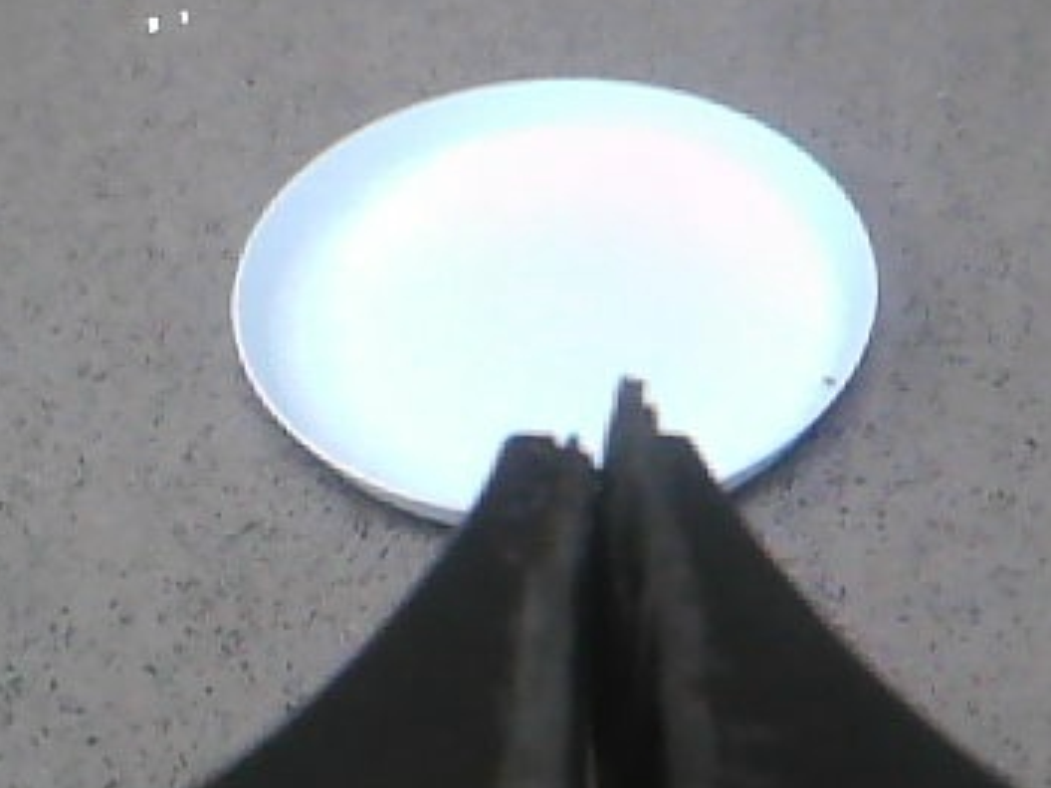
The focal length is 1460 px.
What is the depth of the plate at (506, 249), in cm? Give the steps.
Real span ≈ 18.2 cm
Opposite edges: (234, 333), (870, 252)
Span in pixels = √((870 − 234)² + (333 − 252)²) = 641 px
Depth = focal length × real span / span in pixels = 1460 × 18.2 / 641 = 41.5 cm
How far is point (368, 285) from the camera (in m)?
0.45
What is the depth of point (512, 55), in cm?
54.3
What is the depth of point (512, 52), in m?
0.55
